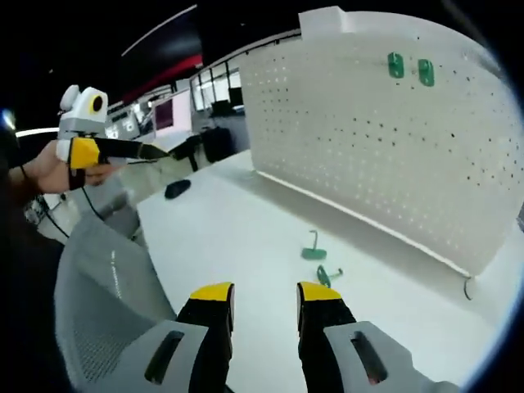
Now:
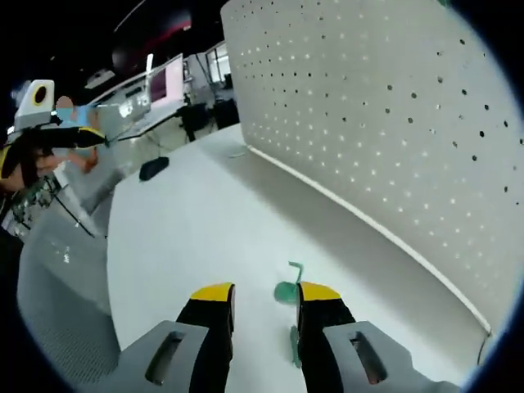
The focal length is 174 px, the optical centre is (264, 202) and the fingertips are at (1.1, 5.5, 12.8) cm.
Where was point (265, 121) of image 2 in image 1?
[274, 151]
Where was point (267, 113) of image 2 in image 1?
[276, 145]
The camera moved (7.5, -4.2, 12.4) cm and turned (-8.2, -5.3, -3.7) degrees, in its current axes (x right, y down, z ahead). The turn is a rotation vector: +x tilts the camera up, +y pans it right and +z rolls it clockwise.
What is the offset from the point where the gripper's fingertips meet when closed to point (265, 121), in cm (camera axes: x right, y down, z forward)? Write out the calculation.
Match in image 1: (274, 151)
Lens distortion: small
Corrected for the turn = (274, 151) rotated by (8.2, 5.3, 3.7) degrees = (296, 123)
Disparity in x = 296 − 265 = 31 px
Pixels from centre = 296 − 264 = 32 px
Depth = (focal length × move right − pixels from centre × move ahead) / disparity = (174 × 7.5 − 32 × 12.4) / 31 = (1305 − 396.8) / 31 = 908.2 / 31 = 29.3 cm
Right of the camera ≈ 0.1 cm
Down from the camera ≈ -14.9 cm
Offset = (right, down, depth) − fingertips = (0.1, -14.9, 29.3) − (1.1, 5.5, 12.8) = (-1.0, -20.4, 16.5) cm
Is that point where the fingertips would close? no
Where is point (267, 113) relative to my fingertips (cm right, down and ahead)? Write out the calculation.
Match in image 1: (276, 145)
Lens distortion: small
Corrected for the turn = (276, 145) rotated by (8.2, 5.3, 3.7) degrees = (298, 116)
Disparity in x = 298 − 267 = 31 px
Pixels from centre = 298 − 264 = 34 px
Depth = (focal length × move right − pixels from centre × move ahead) / disparity = (174 × 7.5 − 34 × 12.4) / 31 = (1305 − 421.6) / 31 = 883.4 / 31 = 28.5 cm
Right of the camera ≈ 0.4 cm
Down from the camera ≈ -16.2 cm
Offset = (right, down, depth) − fingertips = (0.4, -16.2, 28.5) − (1.1, 5.5, 12.8) = (-0.7, -21.7, 15.7) cm
Is that point where the fingertips would close? no
